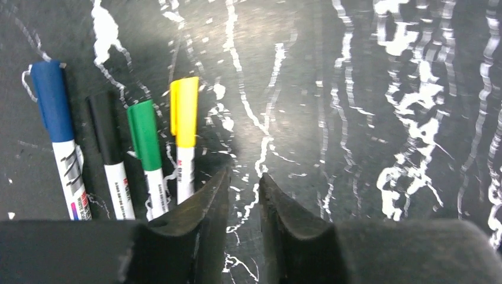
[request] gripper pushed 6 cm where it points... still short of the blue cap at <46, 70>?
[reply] No.
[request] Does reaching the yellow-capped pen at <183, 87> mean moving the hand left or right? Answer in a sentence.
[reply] Horizontally, the yellow-capped pen at <183, 87> is offset from the gripper to the left.
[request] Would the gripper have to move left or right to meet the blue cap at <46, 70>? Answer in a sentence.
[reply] In the photo, the blue cap at <46, 70> is found to the left of the gripper.
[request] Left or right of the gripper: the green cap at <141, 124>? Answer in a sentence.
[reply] To bring the tool in line with the green cap at <141, 124>, nudge it left.
